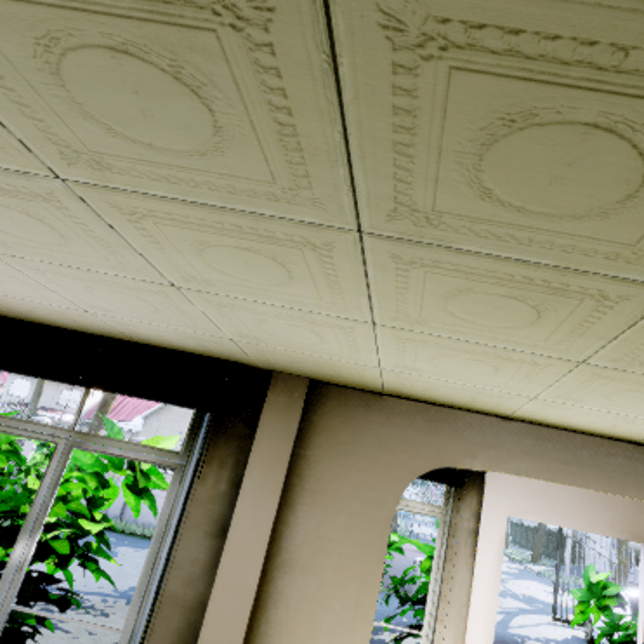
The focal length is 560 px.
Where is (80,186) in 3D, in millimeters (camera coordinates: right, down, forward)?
(-781, -460, 1946)

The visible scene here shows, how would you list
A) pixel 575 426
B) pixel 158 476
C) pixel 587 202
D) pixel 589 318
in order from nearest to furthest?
pixel 587 202, pixel 589 318, pixel 575 426, pixel 158 476

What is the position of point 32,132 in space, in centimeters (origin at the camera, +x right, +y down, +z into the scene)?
(-80, -54, 166)

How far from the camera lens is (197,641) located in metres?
4.21

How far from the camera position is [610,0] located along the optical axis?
29.1 inches

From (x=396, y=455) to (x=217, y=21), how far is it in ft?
12.4

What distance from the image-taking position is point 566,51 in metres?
0.85

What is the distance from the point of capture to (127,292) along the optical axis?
127 inches

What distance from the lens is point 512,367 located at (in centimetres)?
284

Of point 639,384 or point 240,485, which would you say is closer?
point 639,384

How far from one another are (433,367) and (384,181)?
2.02 meters

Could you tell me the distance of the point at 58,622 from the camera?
851 centimetres

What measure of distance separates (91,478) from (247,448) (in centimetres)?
284

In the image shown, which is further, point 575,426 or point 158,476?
point 158,476

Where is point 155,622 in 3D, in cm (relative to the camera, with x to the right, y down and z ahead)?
(-111, 207, 429)

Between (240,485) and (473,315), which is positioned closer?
(473,315)

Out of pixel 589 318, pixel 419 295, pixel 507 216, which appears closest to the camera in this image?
pixel 507 216

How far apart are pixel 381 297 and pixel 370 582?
8.84 feet

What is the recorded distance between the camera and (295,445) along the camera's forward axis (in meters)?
4.49

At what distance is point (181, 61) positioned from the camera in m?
1.17

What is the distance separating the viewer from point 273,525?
4.32 m

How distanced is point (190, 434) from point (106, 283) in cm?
188

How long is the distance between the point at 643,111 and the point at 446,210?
599mm
